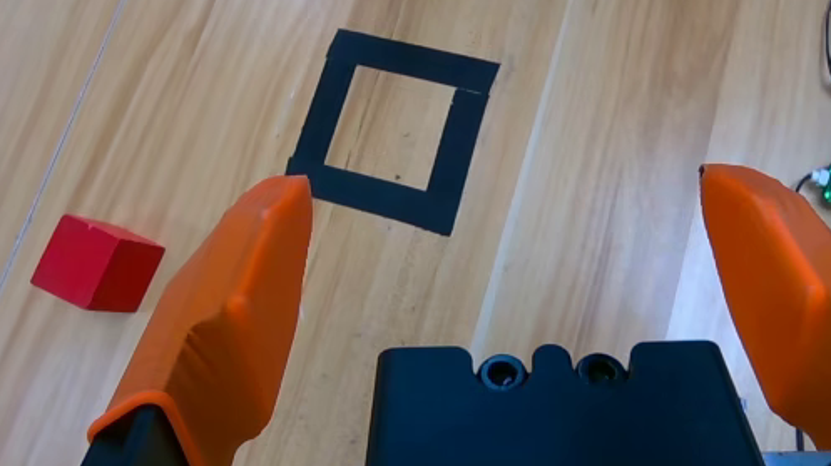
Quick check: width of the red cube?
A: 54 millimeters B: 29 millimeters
A
